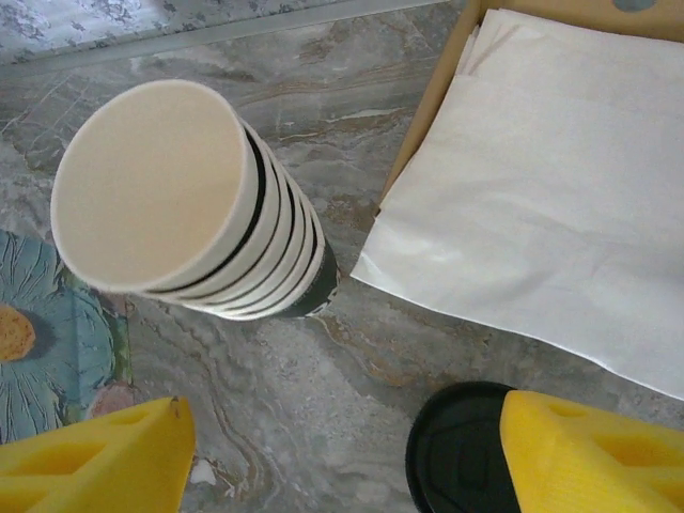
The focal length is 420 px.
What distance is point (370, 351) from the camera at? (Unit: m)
about 0.320 m
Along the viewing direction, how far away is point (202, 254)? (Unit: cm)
about 14.9 cm
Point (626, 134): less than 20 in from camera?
yep
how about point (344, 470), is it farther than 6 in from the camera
yep
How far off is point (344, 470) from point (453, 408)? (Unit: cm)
about 12.3 cm
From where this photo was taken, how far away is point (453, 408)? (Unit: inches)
about 8.8 in
